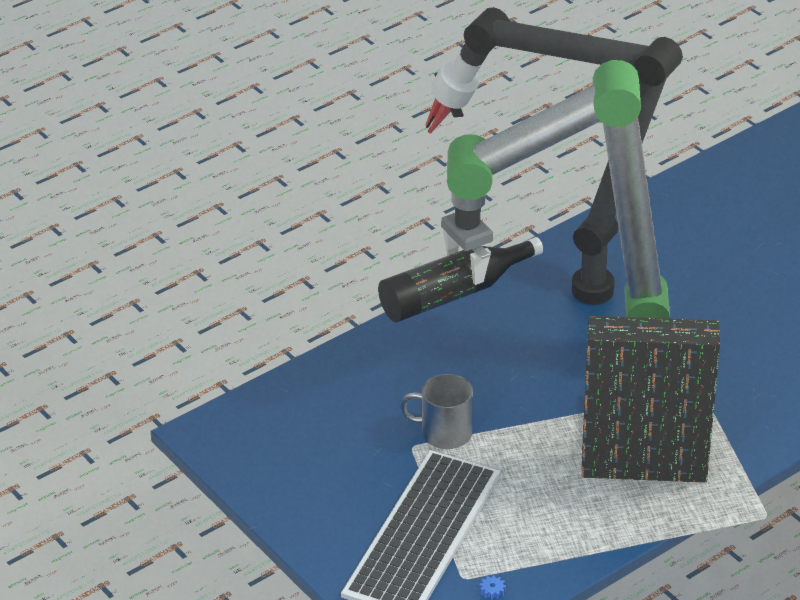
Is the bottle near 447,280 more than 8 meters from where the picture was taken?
nope

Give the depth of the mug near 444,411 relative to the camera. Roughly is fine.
4.1 meters.

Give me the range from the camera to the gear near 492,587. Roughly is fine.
Maybe 3.9 meters.

